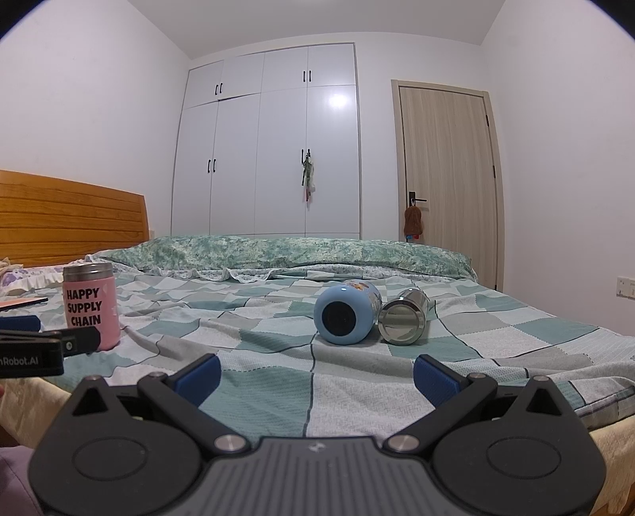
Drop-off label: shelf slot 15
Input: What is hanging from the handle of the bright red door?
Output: The door is actually light wood-coloured, not bright red, and a brown item hangs from its handle.
Input: What depth does the camera see the bed @ x=516, y=341 at, in m? No need to be exact.
Output: Roughly 0.3 m.
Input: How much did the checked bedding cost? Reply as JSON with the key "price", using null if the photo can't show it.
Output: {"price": null}
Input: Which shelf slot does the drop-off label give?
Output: Shelf slot 15
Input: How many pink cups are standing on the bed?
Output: There is one pink cup.
